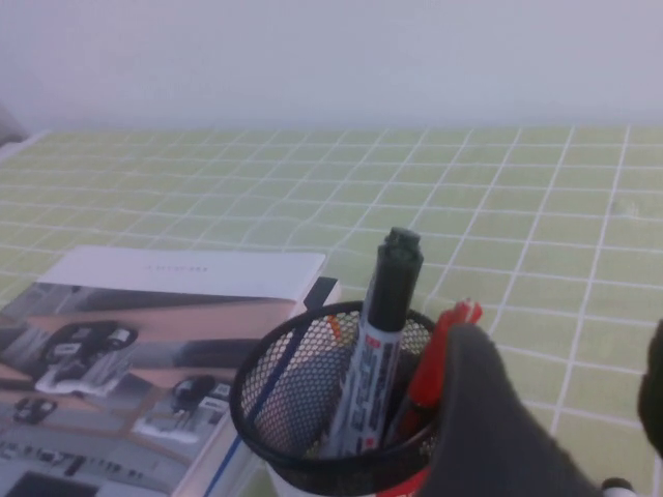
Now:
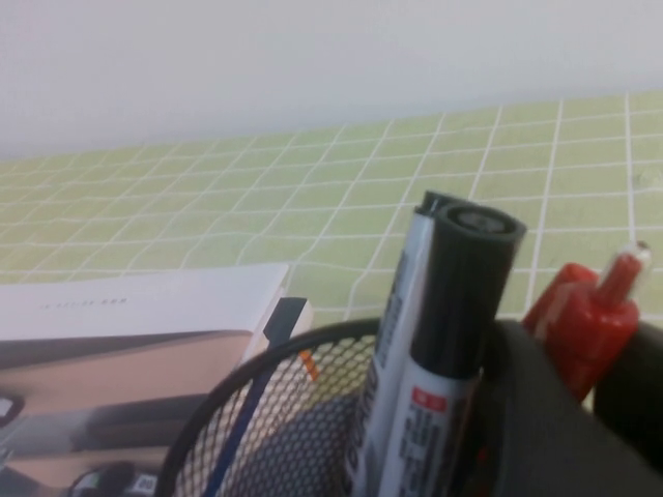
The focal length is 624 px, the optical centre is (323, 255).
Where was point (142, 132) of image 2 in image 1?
[213, 117]
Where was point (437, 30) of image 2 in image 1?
[473, 57]
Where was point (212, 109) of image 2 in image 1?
[275, 104]
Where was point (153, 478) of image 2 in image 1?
[227, 386]
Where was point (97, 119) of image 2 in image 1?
[176, 103]
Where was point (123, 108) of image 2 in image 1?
[199, 96]
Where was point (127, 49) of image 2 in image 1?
[208, 47]
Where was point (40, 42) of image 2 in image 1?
[134, 34]
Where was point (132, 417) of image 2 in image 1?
[212, 349]
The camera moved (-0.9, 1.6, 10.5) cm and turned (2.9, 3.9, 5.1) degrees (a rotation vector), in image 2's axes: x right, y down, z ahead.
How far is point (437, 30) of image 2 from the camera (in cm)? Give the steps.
Same point in image 1: (473, 57)
Lens distortion: small
Without the rotation = (473, 57) rotated by (-2.9, -3.9, -5.1) degrees = (411, 83)
Parallax in y = 83 - 30 = 53 px
Pixels from centre = 83 - 255 = -172 px
Depth = (focal length × move down - pixels from centre × move ahead) / parallax = (624 × 1.6 - (-172) × 10.5) / 53 = (998.4 - (-1806)) / 53 = 2804.4 / 53 = 52.9 cm
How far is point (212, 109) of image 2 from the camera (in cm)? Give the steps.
Same point in image 1: (275, 104)
Lens distortion: small
Without the rotation = (275, 104) rotated by (-2.9, -3.9, -5.1) degrees = (221, 143)
Parallax in y = 143 - 109 = 34 px
Pixels from centre = 143 - 255 = -112 px
Depth = (focal length × move down - pixels from centre × move ahead) / parallax = (624 × 1.6 - (-112) × 10.5) / 34 = (998.4 - (-1176)) / 34 = 2174.4 / 34 = 64.0 cm
